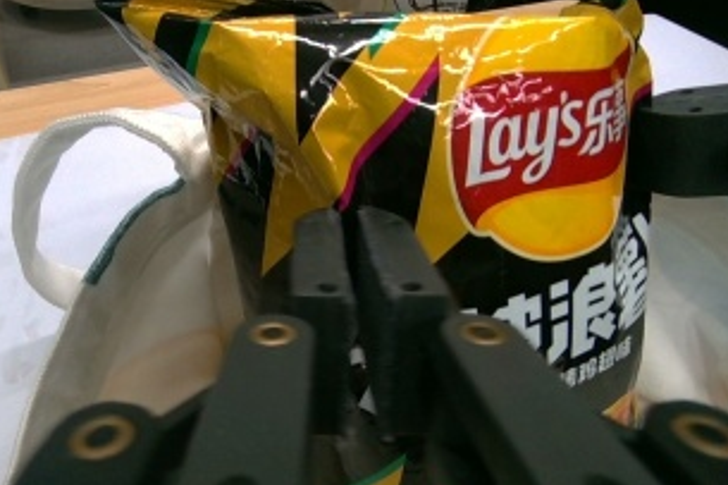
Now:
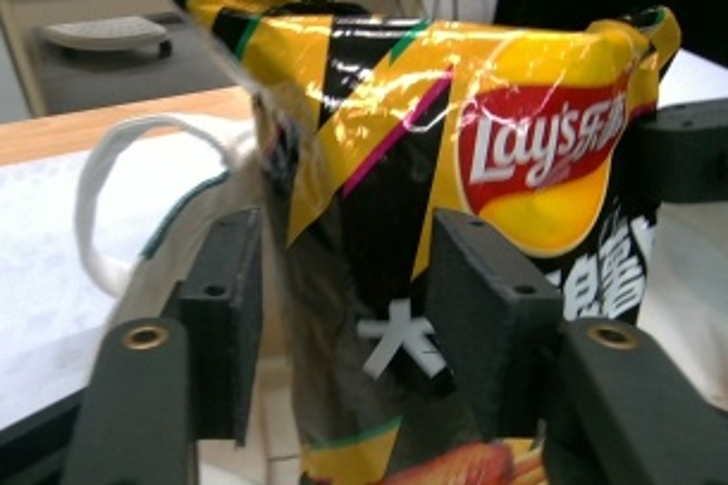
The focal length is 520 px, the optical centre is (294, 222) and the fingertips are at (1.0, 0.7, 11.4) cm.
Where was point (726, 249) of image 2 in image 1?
[715, 247]
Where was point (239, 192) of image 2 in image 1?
[197, 200]
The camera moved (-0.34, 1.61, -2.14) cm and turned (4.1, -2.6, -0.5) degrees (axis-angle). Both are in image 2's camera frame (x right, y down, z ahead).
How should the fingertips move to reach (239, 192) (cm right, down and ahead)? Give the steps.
In image 1: (197, 200)
Lens distortion: small
With the camera's turn undone = (197, 200) rotated by (-4.1, 2.6, 0.5) degrees = (221, 237)
Disparity in y = 237 − 192 = 45 px
Pixels from centre = 237 − 222 = 15 px
Depth = (focal length × move down − pixels from centre × move ahead) / disparity = (520 × 1.61 − 15 × (-2.14)) / 45 = (837.2 − (-32.1)) / 45 = 869.3 / 45 = 19.3 cm
Right of the camera = (x − centre x) × depth / focal length = (239 − 294) × 19.3 / 520 = -2.0 cm
Down from the camera = (y − centre y) × depth / focal length = (192 − 222) × 19.3 / 520 = -1.1 cm
From the fingertips = (right, down, depth) − fingertips = (-2.0, -1.1, 19.3) − (1.0, 0.7, 11.4) = (-3.0, -1.8, 7.9) cm
Would closing now pinch that exact spot? no
